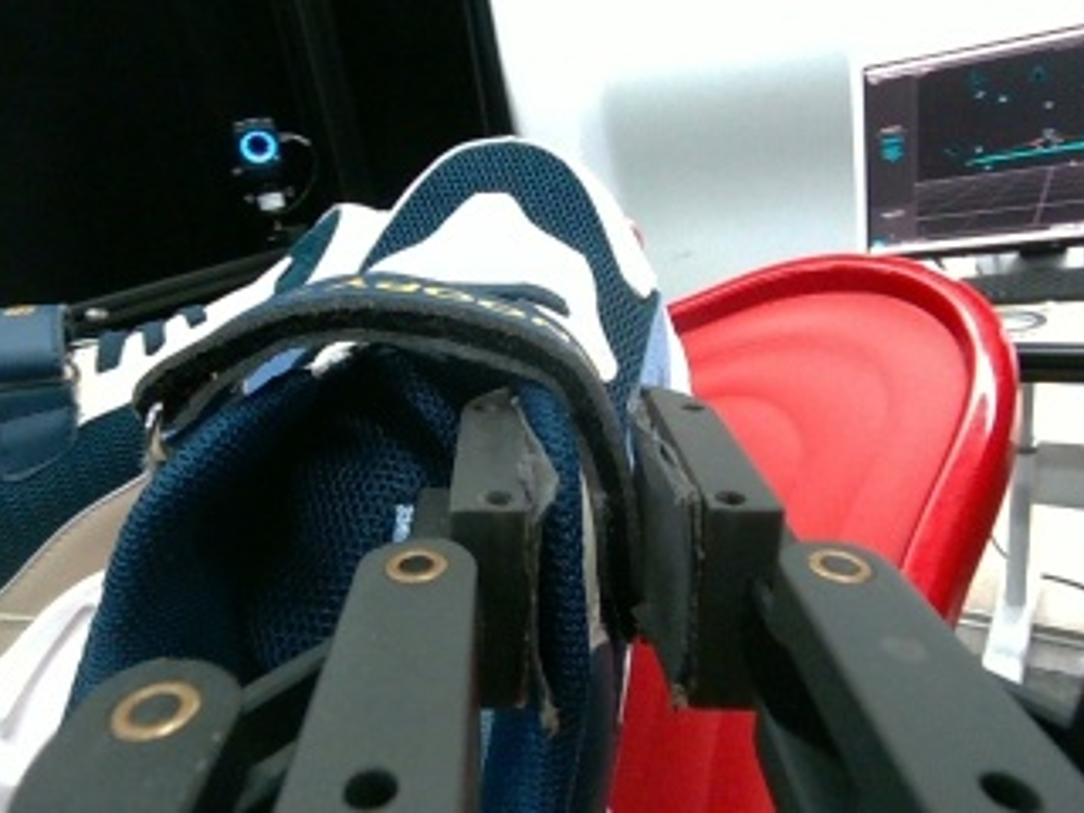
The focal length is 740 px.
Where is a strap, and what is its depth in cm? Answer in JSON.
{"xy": [22, 367], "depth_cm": 18.1}
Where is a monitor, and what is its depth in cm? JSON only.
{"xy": [1048, 143], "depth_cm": 123.7}
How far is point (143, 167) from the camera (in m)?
1.14
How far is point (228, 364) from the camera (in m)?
0.10
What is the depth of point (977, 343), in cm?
22.1
